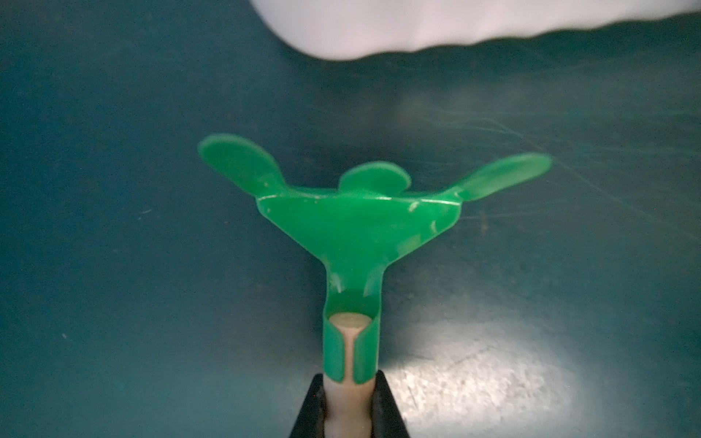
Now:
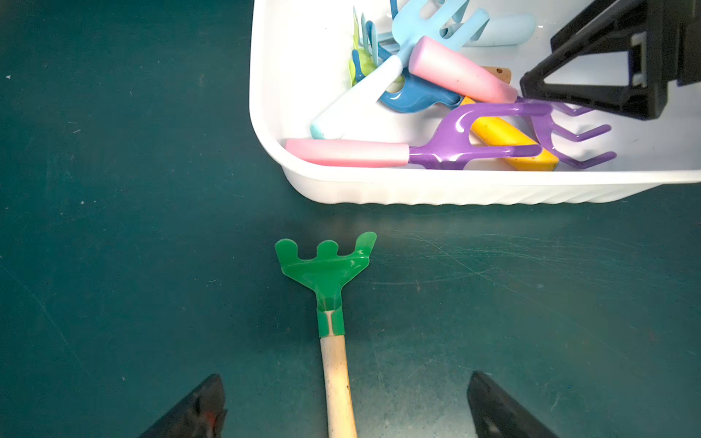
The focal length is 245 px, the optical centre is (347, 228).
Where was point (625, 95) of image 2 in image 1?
moved
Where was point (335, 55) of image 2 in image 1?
out of view
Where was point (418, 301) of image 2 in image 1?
[480, 250]
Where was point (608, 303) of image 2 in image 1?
out of view
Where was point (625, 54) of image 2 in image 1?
out of view
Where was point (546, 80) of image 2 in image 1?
moved
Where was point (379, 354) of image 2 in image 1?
[401, 331]
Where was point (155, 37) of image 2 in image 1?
out of view
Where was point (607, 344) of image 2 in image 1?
out of view
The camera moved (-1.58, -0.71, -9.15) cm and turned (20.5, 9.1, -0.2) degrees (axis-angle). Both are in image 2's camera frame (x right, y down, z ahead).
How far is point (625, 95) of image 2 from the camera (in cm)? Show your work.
In image 1: it moved, so can't triangulate
Depth ≈ 14.8 cm
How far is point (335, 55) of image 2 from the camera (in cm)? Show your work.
In image 1: out of view, so can't triangulate
Depth ≈ 25.1 cm
